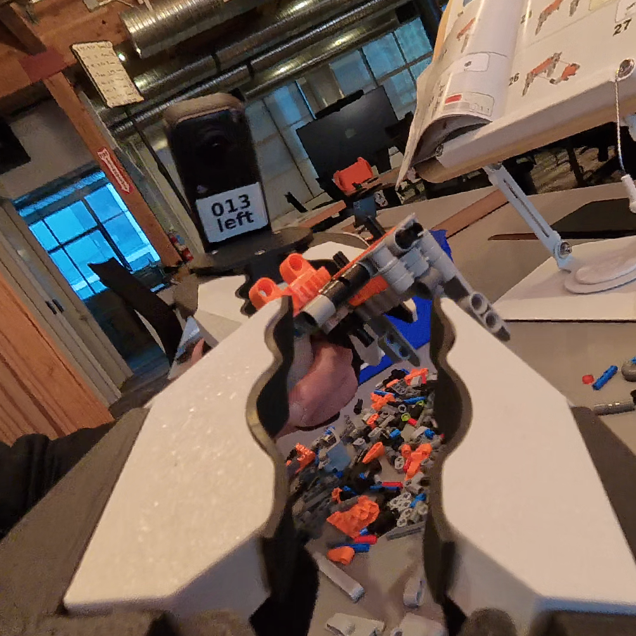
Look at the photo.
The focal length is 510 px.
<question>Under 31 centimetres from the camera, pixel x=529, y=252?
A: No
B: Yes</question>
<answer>A: No</answer>
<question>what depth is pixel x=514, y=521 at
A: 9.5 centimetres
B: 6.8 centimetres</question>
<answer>B: 6.8 centimetres</answer>
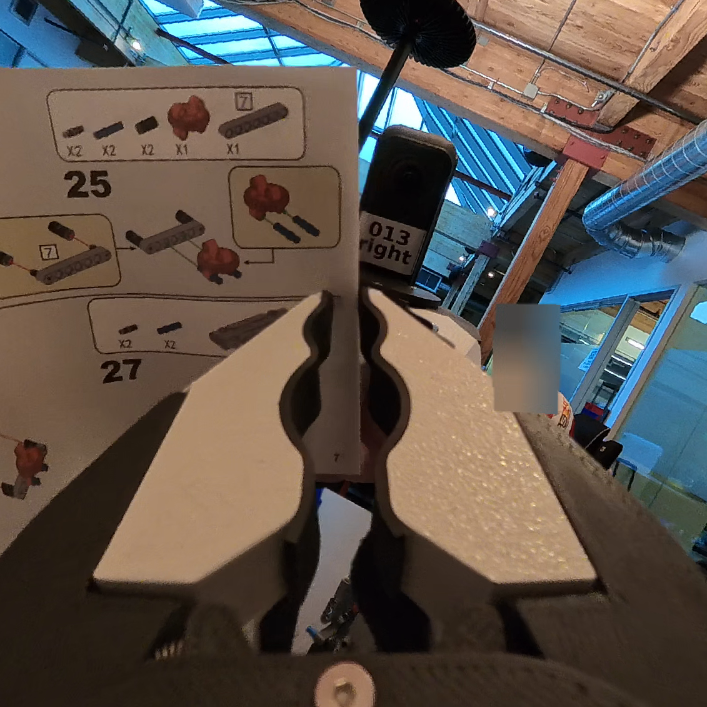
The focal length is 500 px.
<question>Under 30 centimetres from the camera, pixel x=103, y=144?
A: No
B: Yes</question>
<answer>B: Yes</answer>
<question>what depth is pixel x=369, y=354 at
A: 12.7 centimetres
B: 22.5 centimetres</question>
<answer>A: 12.7 centimetres</answer>
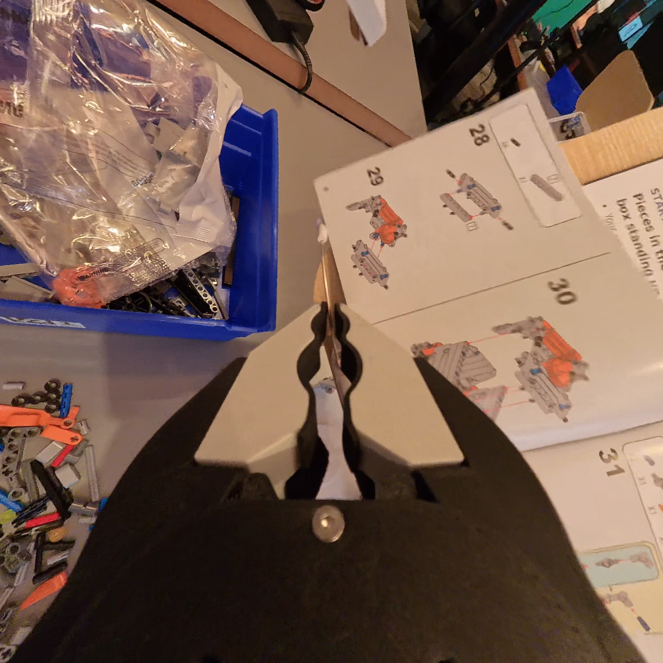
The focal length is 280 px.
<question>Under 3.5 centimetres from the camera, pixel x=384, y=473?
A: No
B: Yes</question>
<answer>A: No</answer>
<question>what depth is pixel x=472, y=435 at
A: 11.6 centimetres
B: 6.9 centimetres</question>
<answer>B: 6.9 centimetres</answer>
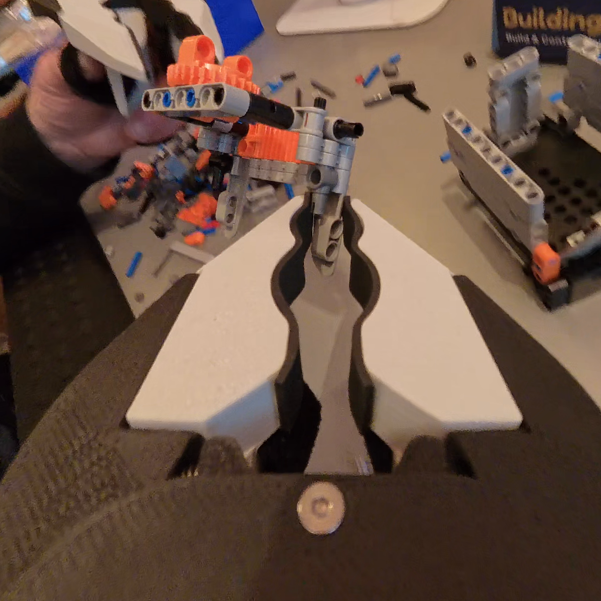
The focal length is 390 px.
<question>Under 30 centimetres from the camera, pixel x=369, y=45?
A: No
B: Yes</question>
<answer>A: No</answer>
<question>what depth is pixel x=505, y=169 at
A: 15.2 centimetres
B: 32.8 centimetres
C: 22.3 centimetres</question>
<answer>A: 15.2 centimetres</answer>
